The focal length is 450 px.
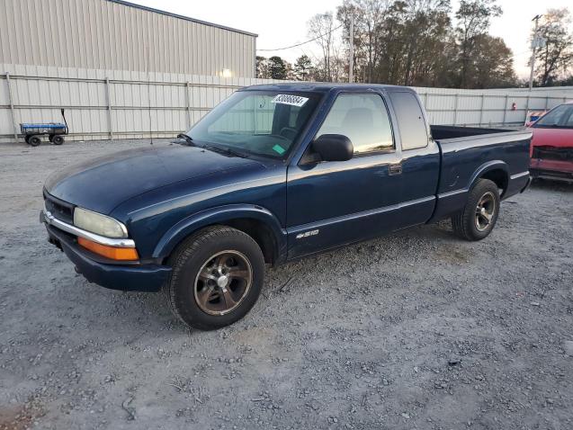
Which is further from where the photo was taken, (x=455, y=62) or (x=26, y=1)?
(x=455, y=62)

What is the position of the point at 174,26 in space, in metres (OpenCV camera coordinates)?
(-5.89, -9.86, 23.54)

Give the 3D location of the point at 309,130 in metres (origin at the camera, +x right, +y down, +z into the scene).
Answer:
(0.19, -0.68, 3.62)

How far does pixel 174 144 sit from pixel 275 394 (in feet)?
8.18

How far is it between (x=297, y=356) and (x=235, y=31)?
25.8m

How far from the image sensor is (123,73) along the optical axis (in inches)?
650

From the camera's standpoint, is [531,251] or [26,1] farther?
[26,1]

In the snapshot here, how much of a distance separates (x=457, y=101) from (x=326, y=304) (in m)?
25.2

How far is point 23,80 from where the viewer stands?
48.5 ft

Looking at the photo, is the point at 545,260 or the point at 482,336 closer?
the point at 482,336

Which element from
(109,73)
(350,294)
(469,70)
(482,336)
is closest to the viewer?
(482,336)

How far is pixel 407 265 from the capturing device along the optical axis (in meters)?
4.66

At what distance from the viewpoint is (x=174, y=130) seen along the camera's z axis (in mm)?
18005

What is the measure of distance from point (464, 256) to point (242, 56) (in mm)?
24227

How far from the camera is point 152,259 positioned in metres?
2.93

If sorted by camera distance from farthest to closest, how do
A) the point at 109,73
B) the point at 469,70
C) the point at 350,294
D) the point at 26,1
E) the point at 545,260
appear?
the point at 469,70, the point at 26,1, the point at 109,73, the point at 545,260, the point at 350,294

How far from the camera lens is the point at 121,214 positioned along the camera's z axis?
282cm

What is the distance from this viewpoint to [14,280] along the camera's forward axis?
403 cm

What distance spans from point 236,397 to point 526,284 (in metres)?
3.05

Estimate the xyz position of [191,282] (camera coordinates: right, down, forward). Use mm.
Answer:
(-645, 454, 3042)

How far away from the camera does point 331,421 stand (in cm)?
244

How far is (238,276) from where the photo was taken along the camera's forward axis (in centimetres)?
335

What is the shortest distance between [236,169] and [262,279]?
86cm
